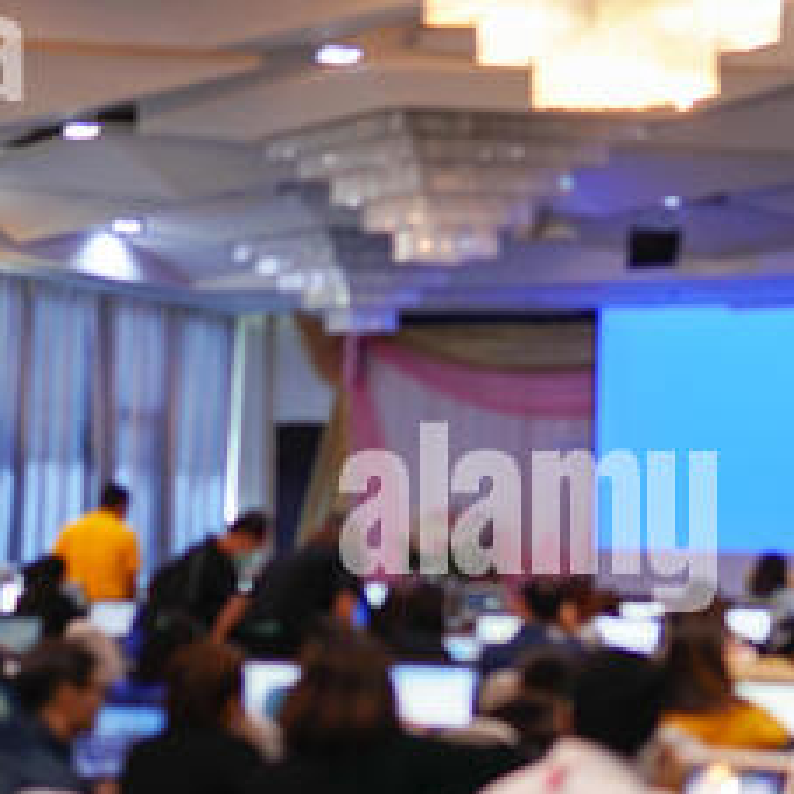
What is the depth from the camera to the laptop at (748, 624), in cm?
1404.7
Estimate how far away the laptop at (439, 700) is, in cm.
894.5
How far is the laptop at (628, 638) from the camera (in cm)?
1214.1
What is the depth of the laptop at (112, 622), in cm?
1378.1
